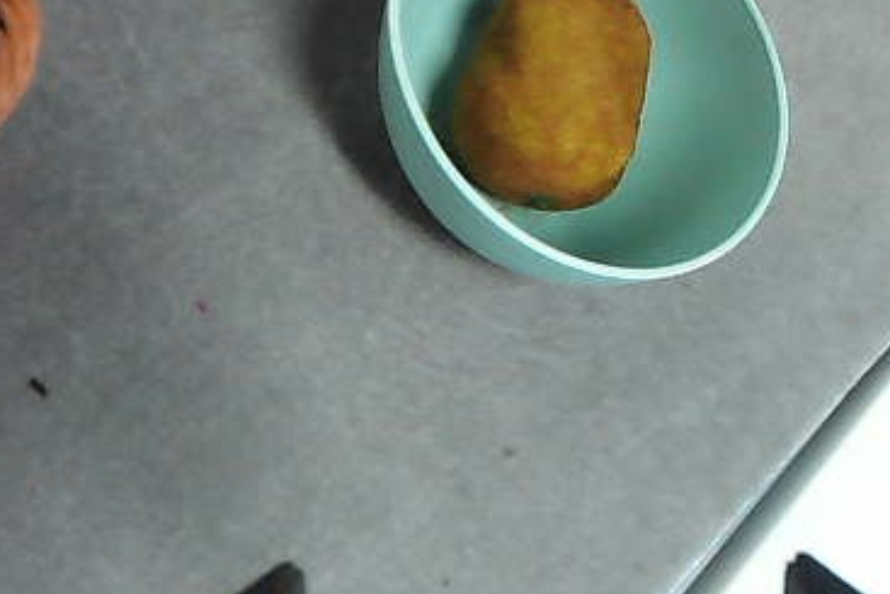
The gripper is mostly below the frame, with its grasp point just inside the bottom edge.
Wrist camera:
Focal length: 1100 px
For alignment with the teal-green bowl at 706,168, what lateral step should the arm take? Answer in millimeters. Positive means right.
46

how far left or right do the fingers have to go to be in line with the yellow-brown oval fruit at 549,105
Answer in millimeters. Positive means right.
-1

How deep is the yellow-brown oval fruit at 549,105 relative to the fingertips, in the gripper's pointing direction? Answer in millimeters.
197

Along the approach direction, how far is the teal-green bowl at 706,168 past the fingertips? Answer in millimeters.
221

